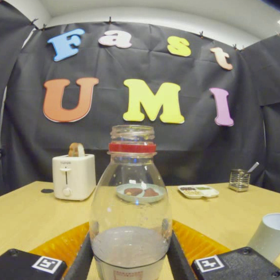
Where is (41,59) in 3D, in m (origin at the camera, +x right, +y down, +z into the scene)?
(-0.623, -0.644, 0.795)

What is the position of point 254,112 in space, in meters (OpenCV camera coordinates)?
(0.898, -0.284, 1.026)

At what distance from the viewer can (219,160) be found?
0.934m

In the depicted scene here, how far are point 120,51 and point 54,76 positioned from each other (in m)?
0.457

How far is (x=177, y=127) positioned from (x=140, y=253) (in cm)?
86.4

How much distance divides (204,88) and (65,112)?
0.881 m

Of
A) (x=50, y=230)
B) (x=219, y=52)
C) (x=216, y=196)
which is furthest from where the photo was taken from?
(x=219, y=52)

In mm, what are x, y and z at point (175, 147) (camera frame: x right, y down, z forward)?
(199, 46, 876)

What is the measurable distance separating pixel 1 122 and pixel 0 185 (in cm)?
41.9

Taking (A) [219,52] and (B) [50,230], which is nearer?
(B) [50,230]

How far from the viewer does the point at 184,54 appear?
1016 millimetres

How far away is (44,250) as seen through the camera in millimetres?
66

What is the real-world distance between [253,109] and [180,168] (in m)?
0.843

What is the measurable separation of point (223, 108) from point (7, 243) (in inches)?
48.99

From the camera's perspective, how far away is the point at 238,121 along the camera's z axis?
1.007 meters

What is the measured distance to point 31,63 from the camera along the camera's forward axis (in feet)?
2.494

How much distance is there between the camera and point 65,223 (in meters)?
0.294

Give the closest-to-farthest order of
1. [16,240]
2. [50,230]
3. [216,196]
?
[16,240] → [50,230] → [216,196]

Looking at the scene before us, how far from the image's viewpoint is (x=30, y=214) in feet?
1.004

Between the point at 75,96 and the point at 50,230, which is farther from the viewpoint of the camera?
the point at 75,96

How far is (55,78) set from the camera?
0.810m

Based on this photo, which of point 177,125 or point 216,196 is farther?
point 177,125

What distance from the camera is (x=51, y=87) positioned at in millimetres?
796
